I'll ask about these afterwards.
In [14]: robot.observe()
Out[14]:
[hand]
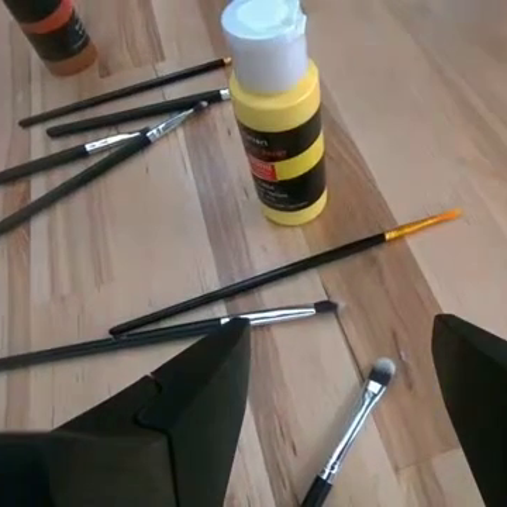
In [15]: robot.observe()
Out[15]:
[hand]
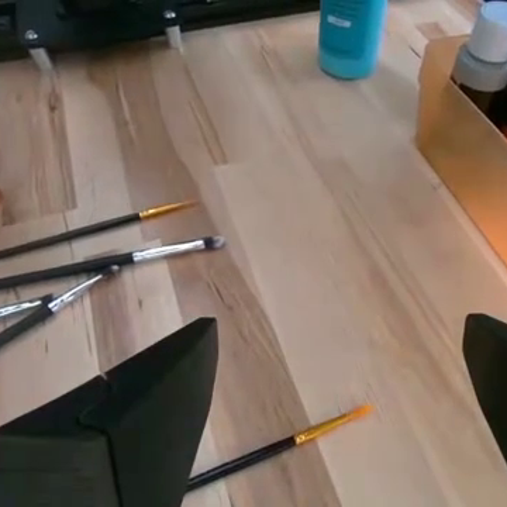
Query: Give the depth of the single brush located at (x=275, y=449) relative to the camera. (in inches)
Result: 8.1
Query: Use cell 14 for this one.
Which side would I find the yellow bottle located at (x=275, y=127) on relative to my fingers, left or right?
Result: left
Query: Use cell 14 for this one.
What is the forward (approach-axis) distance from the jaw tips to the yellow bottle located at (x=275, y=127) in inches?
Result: 3.0
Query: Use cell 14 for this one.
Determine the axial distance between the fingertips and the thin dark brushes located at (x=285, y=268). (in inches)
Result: 3.8
